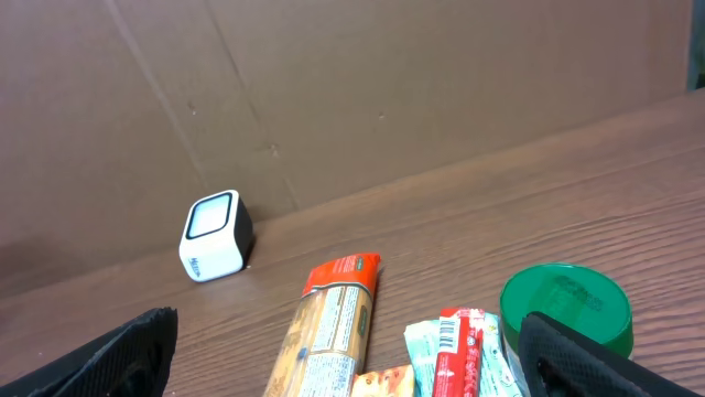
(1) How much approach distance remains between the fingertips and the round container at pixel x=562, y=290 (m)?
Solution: Approx. 0.092 m
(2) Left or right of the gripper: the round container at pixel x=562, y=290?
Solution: Right
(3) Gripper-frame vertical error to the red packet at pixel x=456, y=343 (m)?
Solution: Down 0.130 m
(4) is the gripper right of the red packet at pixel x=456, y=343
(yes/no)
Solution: No
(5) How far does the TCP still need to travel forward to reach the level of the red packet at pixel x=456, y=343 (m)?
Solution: Approx. 0.117 m
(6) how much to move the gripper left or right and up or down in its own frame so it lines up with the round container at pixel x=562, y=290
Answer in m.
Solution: Right 0.122 m; down 0.062 m
